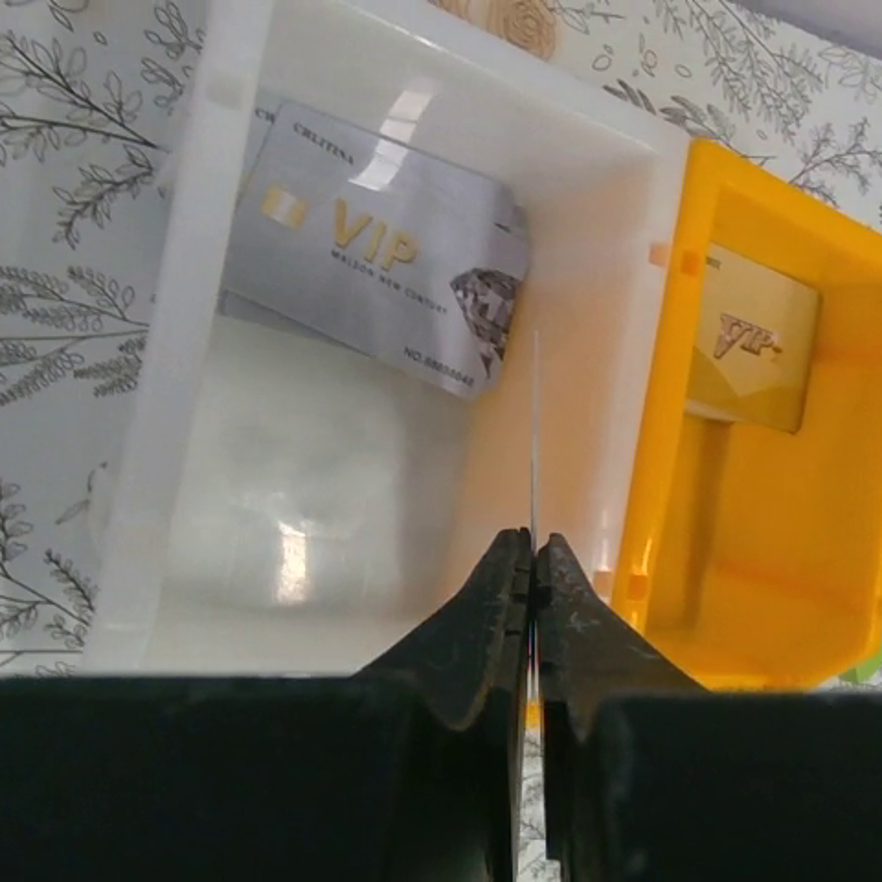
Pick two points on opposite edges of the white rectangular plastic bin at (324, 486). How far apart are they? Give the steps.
Real size ≈ 11.8 cm
Edge pixels: (156, 317), (642, 402)
Size in the image = √((642 − 156)² + (402 − 317)²) = 493 px
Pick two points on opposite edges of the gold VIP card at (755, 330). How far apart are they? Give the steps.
Real size ≈ 5.5 cm
Edge pixels: (741, 422), (765, 268)
Size in the image = √((765 − 741)² + (422 − 268)²) = 156 px
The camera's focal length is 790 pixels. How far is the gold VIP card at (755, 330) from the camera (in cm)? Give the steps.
Depth = focal length × real size ÷ size in the image = 790 × 5.5 ÷ 156 = 27.9 cm
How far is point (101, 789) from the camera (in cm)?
3.1
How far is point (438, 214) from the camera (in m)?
0.237
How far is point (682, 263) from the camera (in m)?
0.213
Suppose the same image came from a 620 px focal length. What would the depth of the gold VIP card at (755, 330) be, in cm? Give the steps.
Depth = focal length × real size ÷ size in the image = 620 × 5.5 ÷ 156 = 21.9 cm
